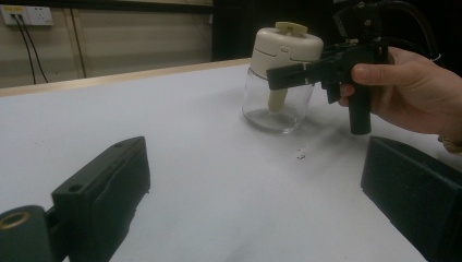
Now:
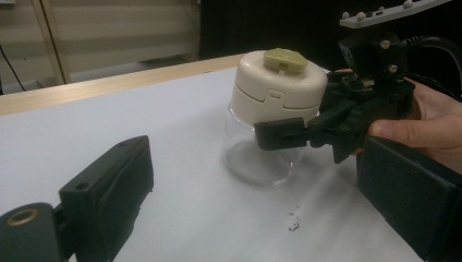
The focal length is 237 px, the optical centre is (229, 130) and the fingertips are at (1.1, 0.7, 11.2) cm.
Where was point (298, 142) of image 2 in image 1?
[299, 80]
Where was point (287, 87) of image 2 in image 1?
[292, 44]
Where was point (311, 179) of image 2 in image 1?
[315, 132]
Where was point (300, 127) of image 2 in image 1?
[300, 68]
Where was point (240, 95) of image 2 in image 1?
[258, 55]
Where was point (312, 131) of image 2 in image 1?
[308, 70]
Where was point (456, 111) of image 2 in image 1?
[420, 61]
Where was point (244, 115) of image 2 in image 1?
[260, 69]
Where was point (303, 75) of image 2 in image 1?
[305, 37]
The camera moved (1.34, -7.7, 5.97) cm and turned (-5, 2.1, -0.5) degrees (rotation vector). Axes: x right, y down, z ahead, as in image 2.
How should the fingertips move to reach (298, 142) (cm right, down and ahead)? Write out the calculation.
Same point in image 1: (299, 80)
Lens distortion: small
Without the rotation = (299, 80) rotated by (5, -2.1, 0.5) degrees = (292, 59)
Parallax in y = 59 - 142 = -83 px
Pixels from centre = 59 - 130 = -71 px
Depth = (focal length * move down - pixels from centre * move ahead) / parallax = (237 * (-7.7) - (-71) * 5.97) / (-83) = (-1824.9 - (-423.87)) / (-83) = -1401.03 / (-83) = 16.9 cm
Right of the camera = (x - centre x) * depth / focal length = (298 - 229) * 16.9 / 237 = 4.9 cm
Down from the camera = (y - centre y) * depth / focal length = (142 - 130) * 16.9 / 237 = 0.9 cm
From the fingertips = (right, down, depth) - fingertips = (4.9, 0.9, 16.9) - (1.1, 0.7, 11.2) = (3.8, 0.2, 5.7) cm
If I closed now, would that point be between the fingertips? no
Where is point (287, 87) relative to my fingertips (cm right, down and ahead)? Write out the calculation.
Same point in image 1: (292, 44)
Lens distortion: small
Without the rotation = (292, 44) rotated by (5, -2.1, 0.5) degrees = (286, 21)
Parallax in y = 21 - 87 = -66 px
Pixels from centre = 21 - 130 = -109 px
Depth = (focal length * move down - pixels from centre * move ahead) / parallax = (237 * (-7.7) - (-109) * 5.97) / (-66) = (-1824.9 - (-650.73)) / (-66) = -1174.17 / (-66) = 17.8 cm
Right of the camera = (x - centre x) * depth / focal length = (287 - 229) * 17.8 / 237 = 4.4 cm
Down from the camera = (y - centre y) * depth / focal length = (87 - 130) * 17.8 / 237 = -3.2 cm
From the fingertips = (right, down, depth) - fingertips = (4.4, -3.2, 17.8) - (1.1, 0.7, 11.2) = (3.3, -3.9, 6.6) cm
If I closed now, would that point be between the fingertips? no
